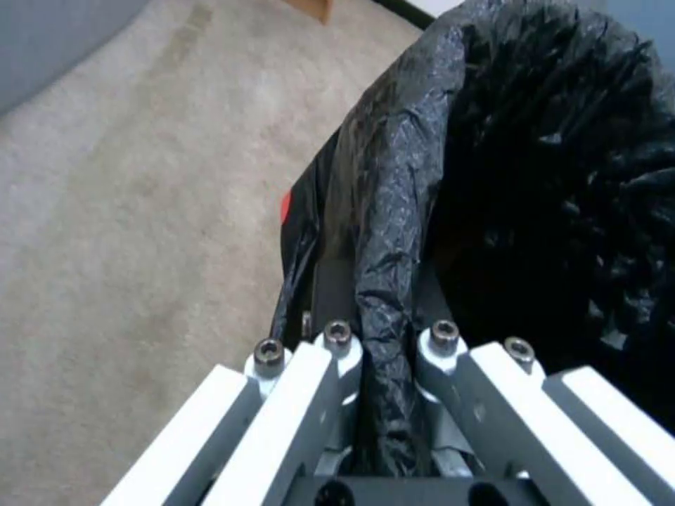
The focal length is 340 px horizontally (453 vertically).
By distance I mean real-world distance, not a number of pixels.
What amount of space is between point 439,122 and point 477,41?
0.047 meters

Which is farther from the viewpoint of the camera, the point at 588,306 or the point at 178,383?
the point at 178,383

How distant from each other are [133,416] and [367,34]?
1.039 metres

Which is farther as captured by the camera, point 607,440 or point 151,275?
point 151,275

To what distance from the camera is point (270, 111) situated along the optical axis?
723mm

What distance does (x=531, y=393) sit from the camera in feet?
0.229

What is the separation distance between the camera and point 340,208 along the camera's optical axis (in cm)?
14.2

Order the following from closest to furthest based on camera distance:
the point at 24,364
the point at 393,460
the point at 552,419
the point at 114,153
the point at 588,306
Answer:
the point at 552,419
the point at 393,460
the point at 588,306
the point at 24,364
the point at 114,153

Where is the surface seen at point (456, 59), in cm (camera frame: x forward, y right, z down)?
(13.4, 4.6, -5.6)

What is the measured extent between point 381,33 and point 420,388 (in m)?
1.211

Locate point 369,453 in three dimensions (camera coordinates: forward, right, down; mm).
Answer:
(92, 8, 41)

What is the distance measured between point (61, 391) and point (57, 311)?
7.6 cm

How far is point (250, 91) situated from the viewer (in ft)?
2.396

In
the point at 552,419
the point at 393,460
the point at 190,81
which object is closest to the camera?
the point at 552,419

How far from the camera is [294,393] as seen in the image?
0.075 metres

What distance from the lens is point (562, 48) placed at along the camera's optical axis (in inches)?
6.30

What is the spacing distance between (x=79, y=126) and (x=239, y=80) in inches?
12.20

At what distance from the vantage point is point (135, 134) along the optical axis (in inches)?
22.00

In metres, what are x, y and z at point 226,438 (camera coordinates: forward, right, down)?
(0.072, -0.024, 0.030)

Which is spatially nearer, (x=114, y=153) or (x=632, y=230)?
(x=632, y=230)

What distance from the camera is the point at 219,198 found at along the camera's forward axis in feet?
1.837

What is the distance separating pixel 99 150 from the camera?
518 millimetres

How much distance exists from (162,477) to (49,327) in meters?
0.436
